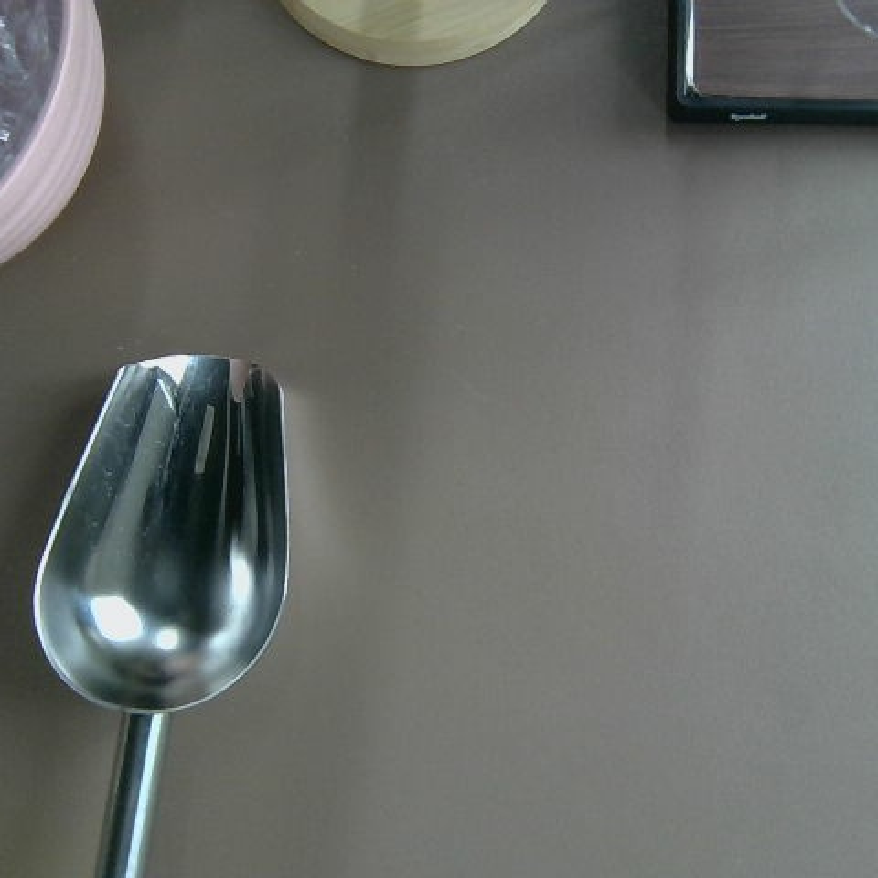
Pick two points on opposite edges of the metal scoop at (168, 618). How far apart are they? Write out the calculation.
Real span ≈ 9.6 cm
Edges: (37, 575), (263, 650)
Apparent span = sqrt((263 - 37)^2 + (650 - 575)^2) = 238 px
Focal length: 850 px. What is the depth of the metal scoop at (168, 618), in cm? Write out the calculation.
Depth = focal length * real span / apparent span = 850 * 9.6 / 238 = 34.3 cm
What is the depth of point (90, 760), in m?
0.37
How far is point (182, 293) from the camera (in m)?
0.38
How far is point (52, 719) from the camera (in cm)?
37.0
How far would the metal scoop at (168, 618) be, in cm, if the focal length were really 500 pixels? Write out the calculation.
Depth = focal length * real span / apparent span = 500 * 9.6 / 238 = 20.2 cm
